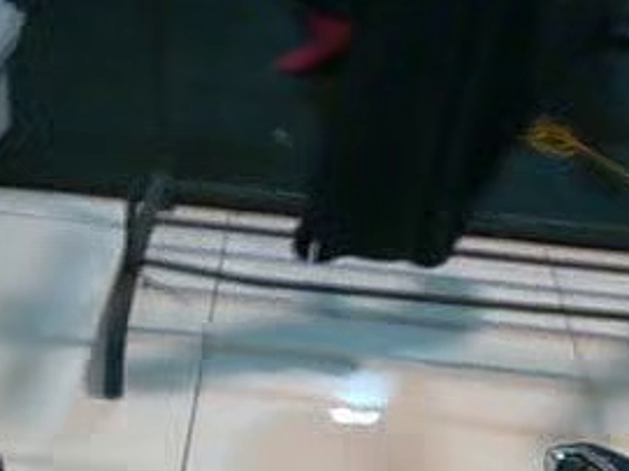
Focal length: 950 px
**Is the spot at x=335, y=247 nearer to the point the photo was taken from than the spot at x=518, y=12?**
No

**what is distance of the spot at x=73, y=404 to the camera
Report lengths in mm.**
1178 mm

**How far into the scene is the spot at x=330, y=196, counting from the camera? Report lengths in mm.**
1149 mm

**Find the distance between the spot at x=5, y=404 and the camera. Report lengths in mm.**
1155 mm

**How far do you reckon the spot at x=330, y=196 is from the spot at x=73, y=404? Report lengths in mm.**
421 mm

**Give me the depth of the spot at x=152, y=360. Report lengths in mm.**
1277 mm

